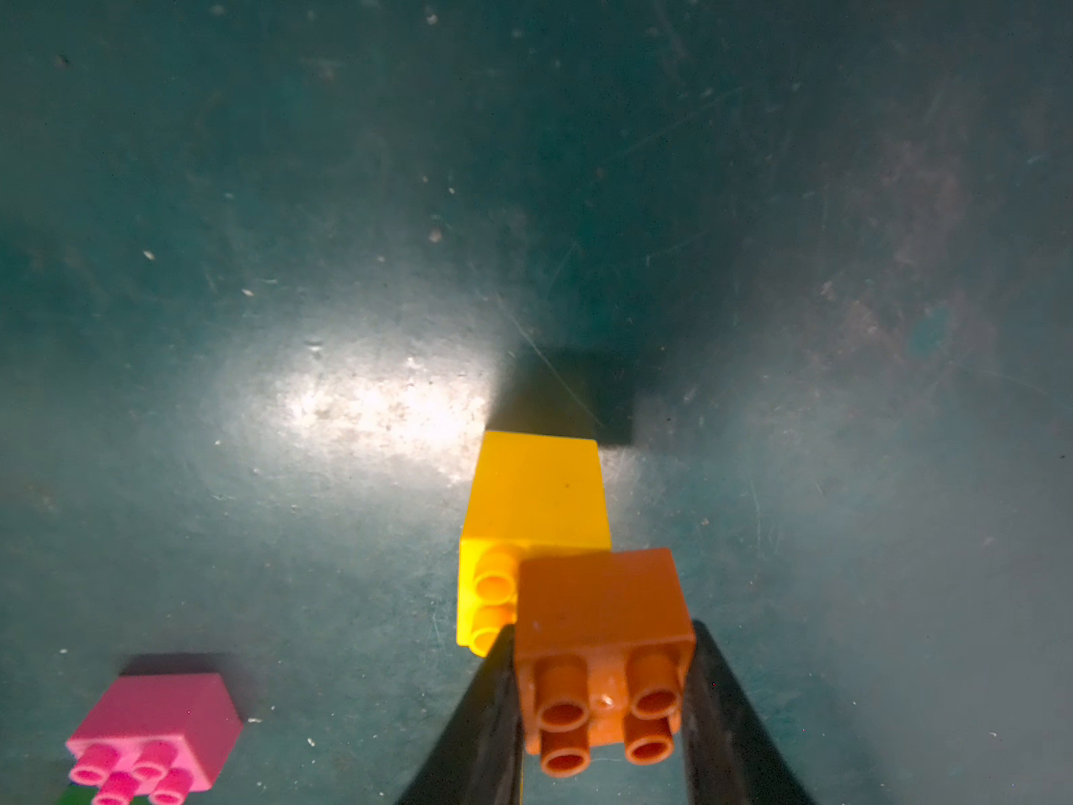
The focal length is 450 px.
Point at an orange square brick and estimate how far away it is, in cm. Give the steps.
Position in the image: (605, 641)
Edges: (516, 670), (691, 655)
Span in pixels = √((691 − 516)² + (670 − 655)²) = 176 px
Physical span ≈ 2.9 cm
Distance = focal length × physical span ÷ span in pixels = 450 × 2.9 ÷ 176 = 7.4 cm
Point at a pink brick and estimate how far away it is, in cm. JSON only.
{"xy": [153, 742], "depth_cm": 14.0}
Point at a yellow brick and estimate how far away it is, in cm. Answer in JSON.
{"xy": [538, 510], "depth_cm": 10.1}
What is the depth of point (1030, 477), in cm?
15.3
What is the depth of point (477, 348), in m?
0.115
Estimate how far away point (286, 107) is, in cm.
9.0
